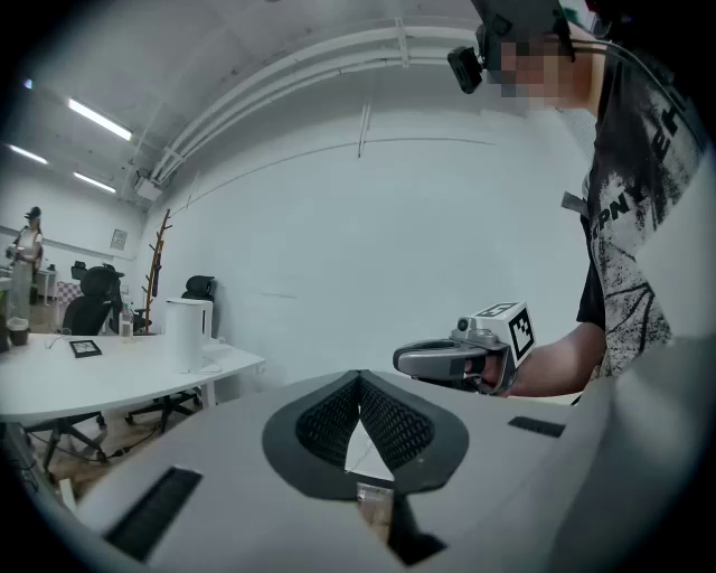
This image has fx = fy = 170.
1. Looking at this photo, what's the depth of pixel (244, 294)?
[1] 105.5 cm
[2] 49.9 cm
[1]
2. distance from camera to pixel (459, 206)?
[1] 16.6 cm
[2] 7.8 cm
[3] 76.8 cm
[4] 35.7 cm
[3]
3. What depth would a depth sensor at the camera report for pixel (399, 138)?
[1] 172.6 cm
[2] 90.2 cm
[2]
